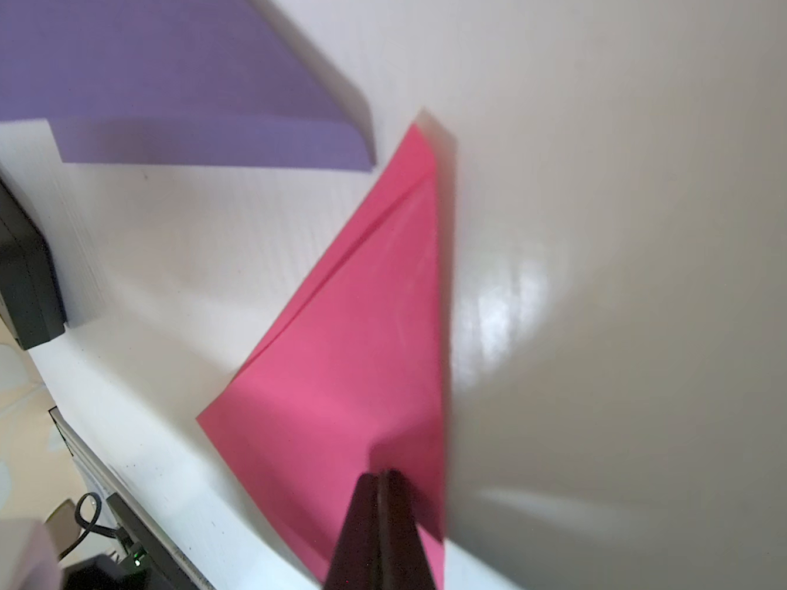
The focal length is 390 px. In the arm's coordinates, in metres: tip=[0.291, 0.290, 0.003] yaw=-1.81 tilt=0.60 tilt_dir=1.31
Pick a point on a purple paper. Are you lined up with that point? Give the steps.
Purple paper: at (92, 29)
Spot straight below the gripper: (379, 495)
Error right in the image: about -0.042 m
Error up in the image: about 0.092 m
Image right, in the arm's axes = (cos(yaw), sin(yaw)) = (cos(-1.81), sin(-1.81)) = (-0.237, -0.972)
Image up, in the arm's axes = (-sin(yaw), cos(yaw)) = (0.972, -0.237)
Move = error right * image right + error up * image up = -0.042 * (-0.237, -0.972) + 0.092 * (0.972, -0.237) = (0.099, 0.019) m
Target = tip + move = (0.291, 0.290) + (0.099, 0.019) = (0.390, 0.309) m
Length of the move = sqrt(0.099^2 + 0.019^2) = 0.101 m
Lined up (within 0.02 m)? 0.101 >= 0.02, so no
